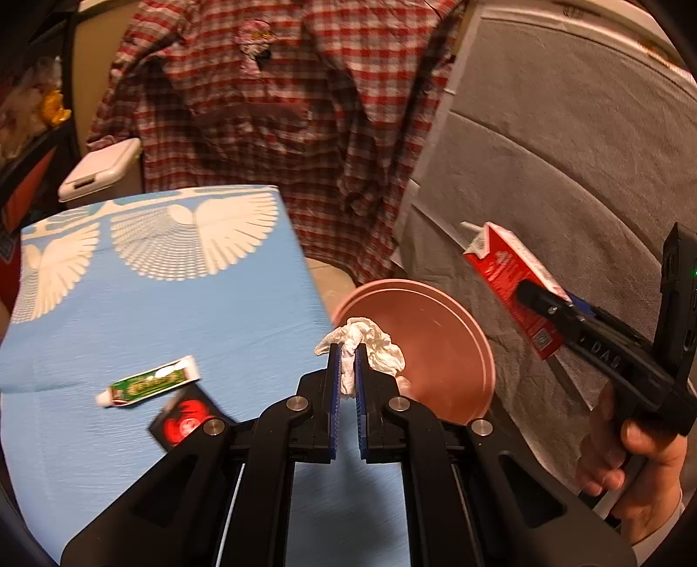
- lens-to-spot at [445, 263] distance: 0.43 m
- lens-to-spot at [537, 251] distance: 0.28 m
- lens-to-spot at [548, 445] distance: 0.26 m
